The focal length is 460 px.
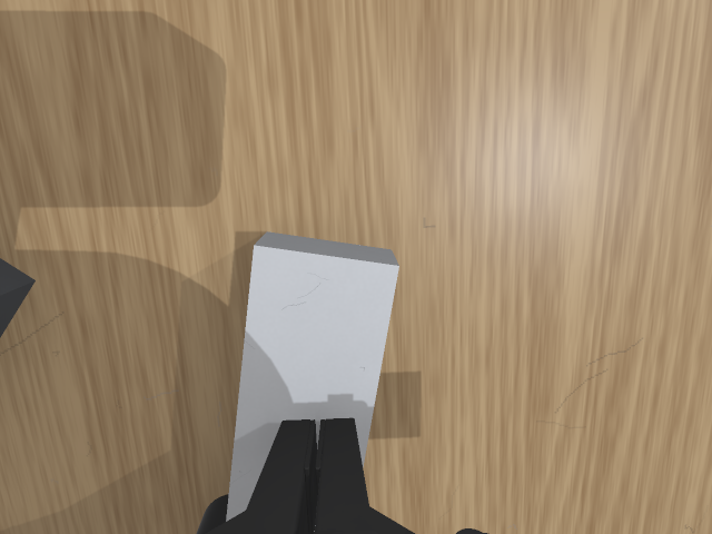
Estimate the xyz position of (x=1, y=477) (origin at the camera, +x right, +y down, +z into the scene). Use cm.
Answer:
(-8.6, 5.1, 11.2)

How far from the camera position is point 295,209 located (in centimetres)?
9.8

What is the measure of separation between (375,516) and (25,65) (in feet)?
0.339

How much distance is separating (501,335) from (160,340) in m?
0.077

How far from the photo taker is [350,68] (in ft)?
0.301

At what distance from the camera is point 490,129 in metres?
0.095

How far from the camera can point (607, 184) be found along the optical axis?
0.098 m

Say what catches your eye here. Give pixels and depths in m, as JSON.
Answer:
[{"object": "block", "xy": [308, 344], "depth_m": 0.090}]

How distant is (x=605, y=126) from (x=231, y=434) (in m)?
0.108

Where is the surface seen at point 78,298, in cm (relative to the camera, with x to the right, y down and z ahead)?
(-6.1, 0.7, 10.2)

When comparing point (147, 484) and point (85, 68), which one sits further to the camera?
point (147, 484)

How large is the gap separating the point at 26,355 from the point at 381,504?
9.1 centimetres

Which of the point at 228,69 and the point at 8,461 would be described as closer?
the point at 228,69

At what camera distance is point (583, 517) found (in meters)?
0.119

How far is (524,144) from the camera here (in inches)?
3.78

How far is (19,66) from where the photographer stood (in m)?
0.090

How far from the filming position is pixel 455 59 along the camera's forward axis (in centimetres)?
9.2
